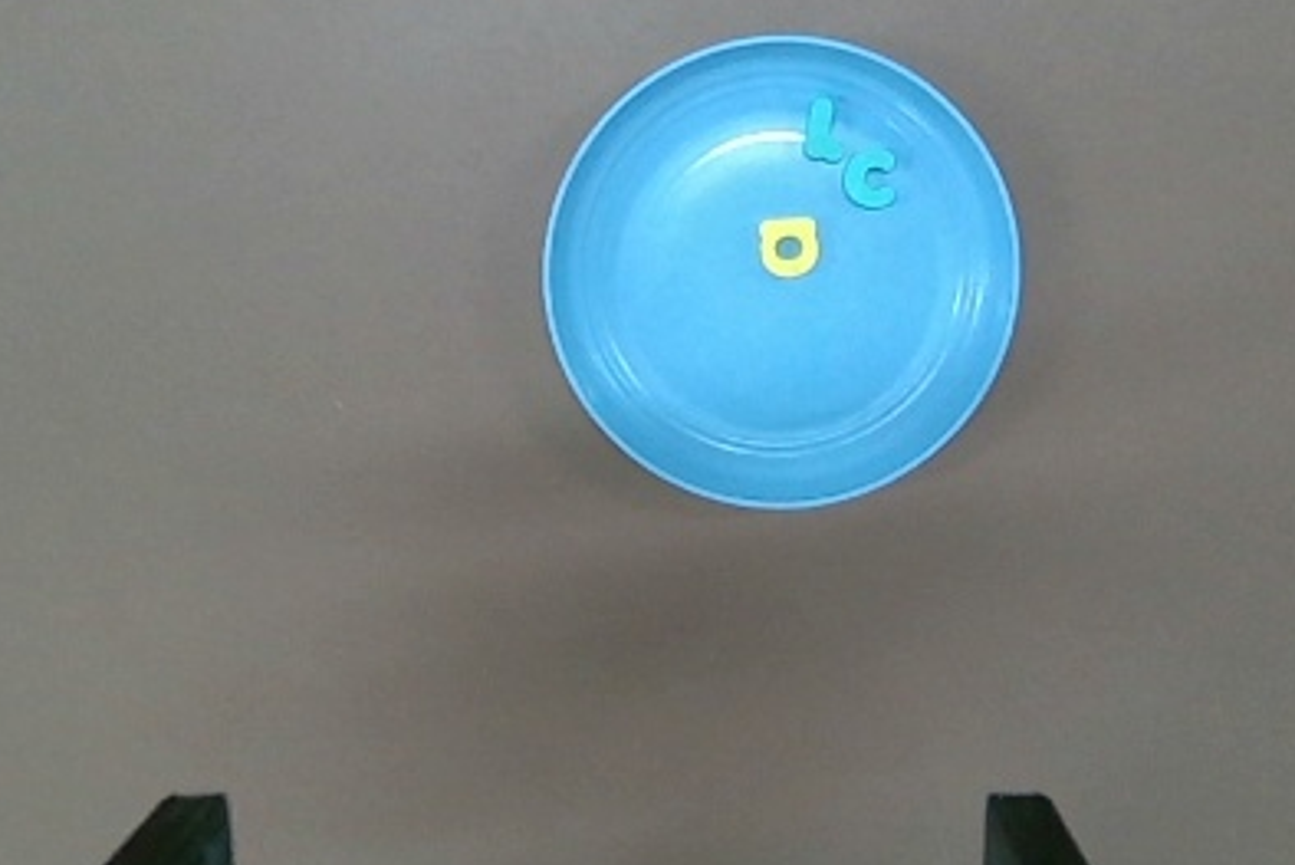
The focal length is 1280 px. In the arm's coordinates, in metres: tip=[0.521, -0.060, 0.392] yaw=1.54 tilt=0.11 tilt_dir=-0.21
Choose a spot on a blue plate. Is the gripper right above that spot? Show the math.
Blue plate: pixel (685, 366)
Spot straight below the gripper: (688, 304)
Offset right in the image ~ -0.001 m
Offset up in the image ~ -0.027 m
Image right, in the arm's axes = (cos(yaw), sin(yaw)) = (cos(1.54), sin(1.54)) = (0.031, 1.000)
Image up, in the arm's axes = (-sin(yaw), cos(yaw)) = (-1.000, 0.031)
Move = offset right * image right + offset up * image up = -0.001 * (0.031, 1.000) + (-0.027) * (-1.000, 0.031) = (0.027, -0.002) m
Goal = tip + move = (0.521, -0.060) + (0.027, -0.002) = (0.548, -0.062) m
Distance to move = sqrt(0.027**2 + (-0.002)**2) = 0.027 m
Lined up (within 0.02 m)? 0.027 >= 0.02, so no
